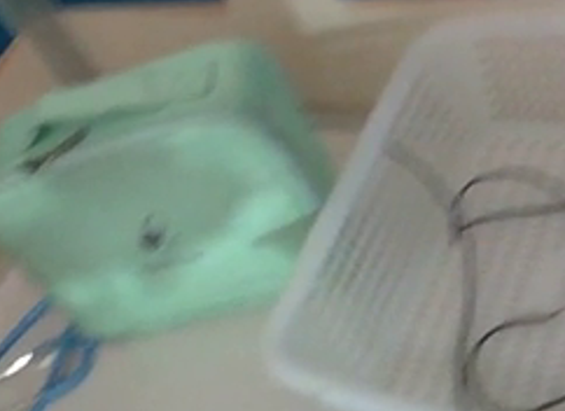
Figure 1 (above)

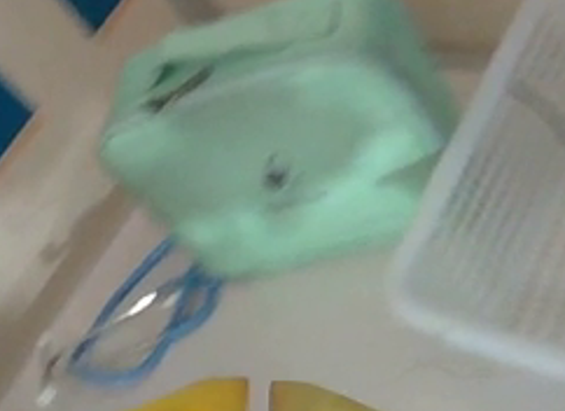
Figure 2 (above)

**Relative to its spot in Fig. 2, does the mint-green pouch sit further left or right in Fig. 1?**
left

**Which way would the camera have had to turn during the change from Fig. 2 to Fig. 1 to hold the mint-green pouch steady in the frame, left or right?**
left

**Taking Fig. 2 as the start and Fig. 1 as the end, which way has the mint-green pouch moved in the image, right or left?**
left

